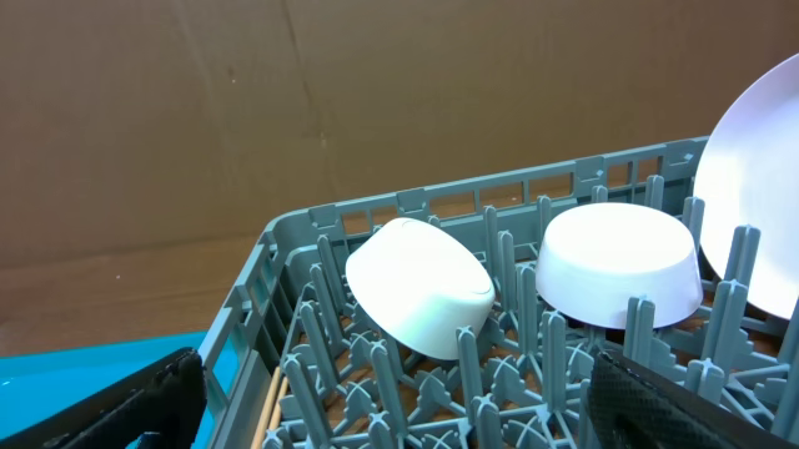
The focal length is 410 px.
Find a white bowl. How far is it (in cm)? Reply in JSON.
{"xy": [417, 278], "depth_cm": 26.9}
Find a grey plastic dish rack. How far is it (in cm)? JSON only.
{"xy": [290, 299], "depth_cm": 42.1}
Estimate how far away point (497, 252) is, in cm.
39.6
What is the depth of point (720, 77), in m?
0.532
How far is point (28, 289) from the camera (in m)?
0.637
